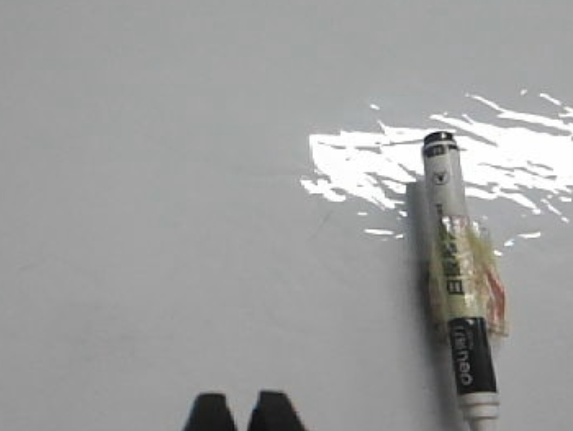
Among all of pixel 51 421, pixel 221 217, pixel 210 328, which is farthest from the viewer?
pixel 221 217

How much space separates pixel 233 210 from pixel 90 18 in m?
0.123

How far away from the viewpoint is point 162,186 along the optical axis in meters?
0.347

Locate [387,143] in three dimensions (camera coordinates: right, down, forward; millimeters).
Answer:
(45, -32, 362)

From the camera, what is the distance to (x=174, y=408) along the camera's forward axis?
0.304 metres

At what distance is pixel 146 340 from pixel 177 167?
7.9 cm

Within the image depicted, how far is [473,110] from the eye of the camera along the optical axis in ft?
1.220

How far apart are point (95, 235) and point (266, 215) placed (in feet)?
0.237

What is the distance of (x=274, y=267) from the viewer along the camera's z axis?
1.091ft

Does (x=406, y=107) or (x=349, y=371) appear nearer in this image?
(x=349, y=371)

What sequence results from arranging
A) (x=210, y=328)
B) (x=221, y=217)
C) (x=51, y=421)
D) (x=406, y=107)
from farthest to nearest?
1. (x=406, y=107)
2. (x=221, y=217)
3. (x=210, y=328)
4. (x=51, y=421)

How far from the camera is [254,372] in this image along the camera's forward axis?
31.3cm

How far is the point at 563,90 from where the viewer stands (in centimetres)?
37.9

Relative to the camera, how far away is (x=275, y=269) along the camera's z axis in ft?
1.090

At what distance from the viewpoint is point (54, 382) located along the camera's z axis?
306 mm

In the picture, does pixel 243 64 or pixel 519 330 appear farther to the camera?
pixel 243 64

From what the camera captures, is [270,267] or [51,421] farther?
[270,267]

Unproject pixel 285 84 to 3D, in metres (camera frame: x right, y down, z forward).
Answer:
(0.000, -0.061, 0.374)

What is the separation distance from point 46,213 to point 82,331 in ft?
0.183

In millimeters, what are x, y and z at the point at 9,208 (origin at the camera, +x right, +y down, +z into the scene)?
(-118, -3, 337)

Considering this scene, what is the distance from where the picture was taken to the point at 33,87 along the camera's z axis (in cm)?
36.5

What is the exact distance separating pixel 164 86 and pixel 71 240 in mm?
86

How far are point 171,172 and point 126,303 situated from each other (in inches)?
2.47
